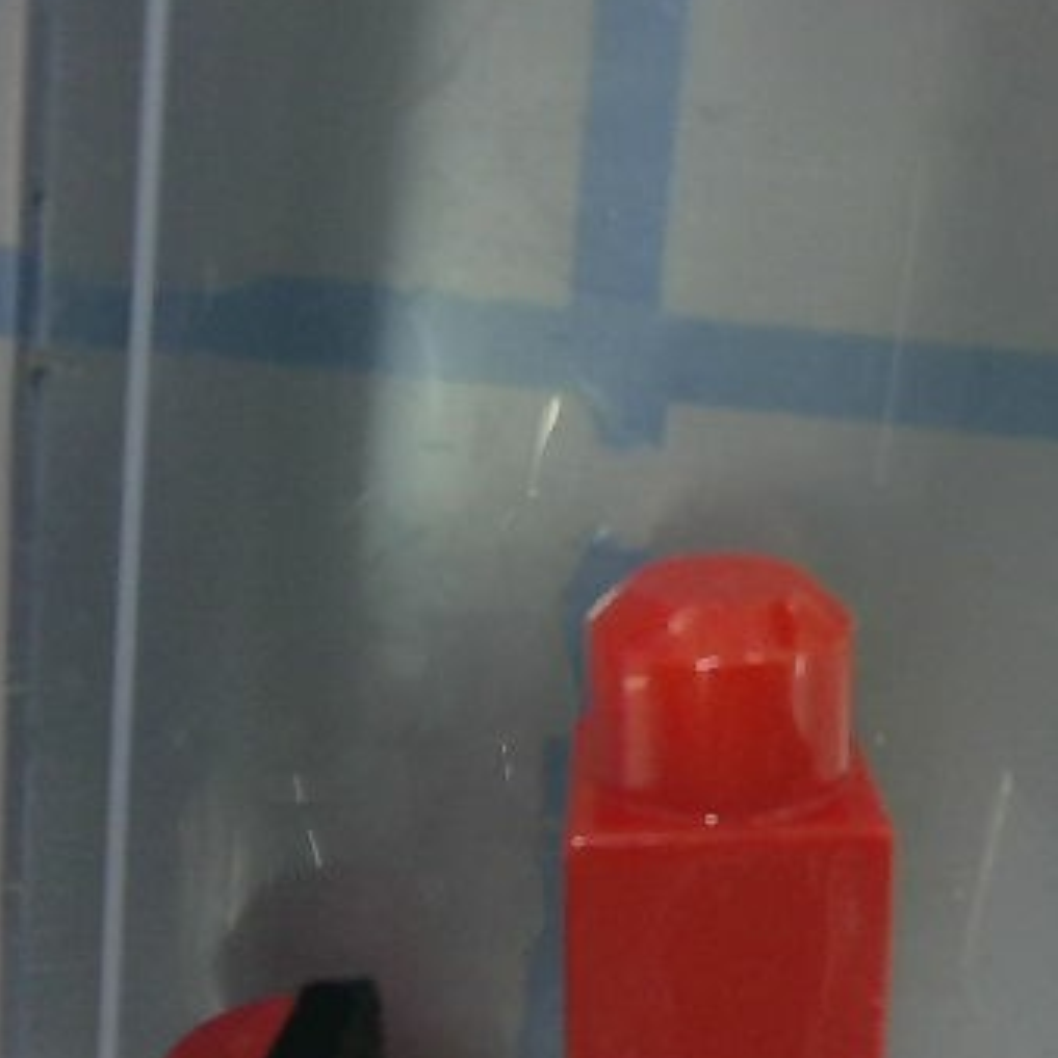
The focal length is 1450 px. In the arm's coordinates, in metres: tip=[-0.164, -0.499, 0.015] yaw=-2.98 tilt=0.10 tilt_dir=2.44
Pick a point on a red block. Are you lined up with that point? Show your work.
Red block: pixel (725, 984)
Where the gripper would land: (813, 1005)
Offset right in the picture ≈ -0.011 m
Offset up in the picture ≈ 0.017 m
Picture right, in the arm's axes = (cos(yaw), sin(yaw)) = (cos(-2.98), sin(-2.98)) = (-0.987, -0.161)
Picture up, in the arm's axes = (-sin(yaw), cos(yaw)) = (0.161, -0.987)
Move = offset right × picture right + offset up × picture up = -0.011 × (-0.987, -0.161) + 0.017 × (0.161, -0.987) = (0.014, -0.015) m
Goal = tip + move = (-0.164, -0.499) + (0.014, -0.015) = (-0.150, -0.514) m
Length of the move = √(0.014² + (-0.015)²) = 0.021 m
Lined up (within 0.02 m)? 0.021 ≥ 0.02, so no
